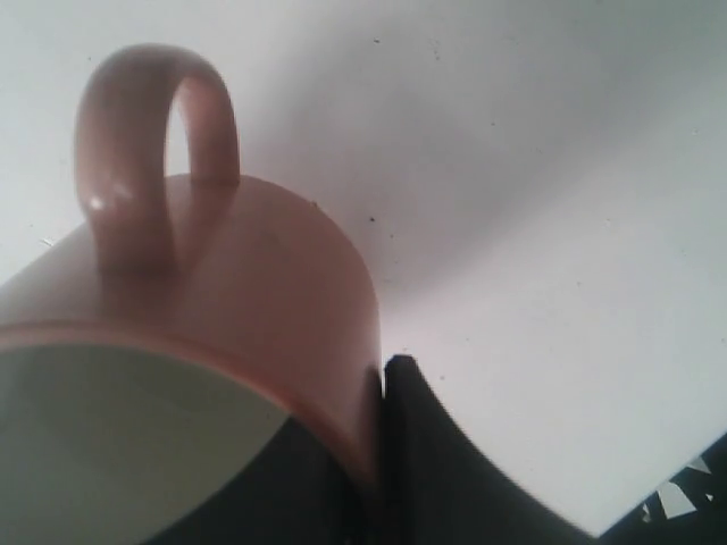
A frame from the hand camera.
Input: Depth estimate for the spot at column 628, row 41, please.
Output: 16.6 cm
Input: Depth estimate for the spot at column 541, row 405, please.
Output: 18.7 cm
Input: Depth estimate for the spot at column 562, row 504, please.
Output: 19.4 cm
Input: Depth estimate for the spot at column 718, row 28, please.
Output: 16.5 cm
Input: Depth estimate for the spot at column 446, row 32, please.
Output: 16.6 cm
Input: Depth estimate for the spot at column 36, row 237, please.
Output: 17.9 cm
